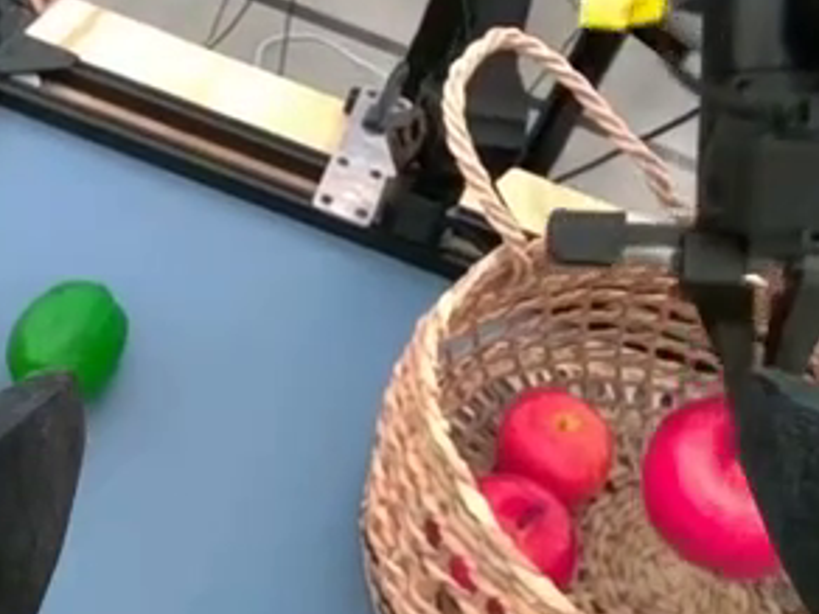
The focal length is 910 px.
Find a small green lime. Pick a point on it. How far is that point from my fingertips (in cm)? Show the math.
Where the fingertips would meet: at (411, 408), depth ≈ 11.0 cm
Small green lime: at (68, 337), depth ≈ 54.3 cm
Ahead = object depth - fingertip depth = 54.3 - 11.0 = 43.3 cm
Right of the fingertips ≈ -16.4 cm
Down from the fingertips ≈ 3.4 cm
Distance = sqrt(ahead^2 + right^2 + down^2) = sqrt(43.3^2 + (-16.4)^2 + 3.4^2) = 46.4 cm
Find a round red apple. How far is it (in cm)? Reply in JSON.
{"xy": [702, 511], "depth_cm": 39.4}
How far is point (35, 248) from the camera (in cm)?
65.9
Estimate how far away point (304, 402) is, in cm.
62.6
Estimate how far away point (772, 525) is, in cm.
9.8
